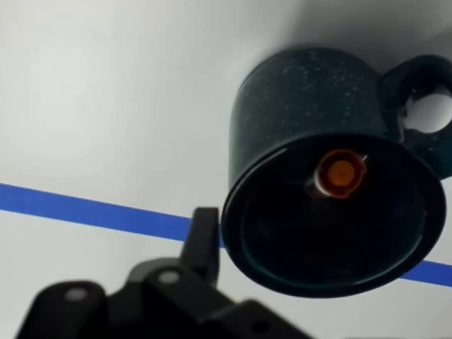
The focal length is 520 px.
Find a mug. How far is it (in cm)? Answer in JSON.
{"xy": [335, 227], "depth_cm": 28.9}
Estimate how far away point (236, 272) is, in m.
0.400
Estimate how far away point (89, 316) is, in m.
0.101
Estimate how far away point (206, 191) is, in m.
0.347
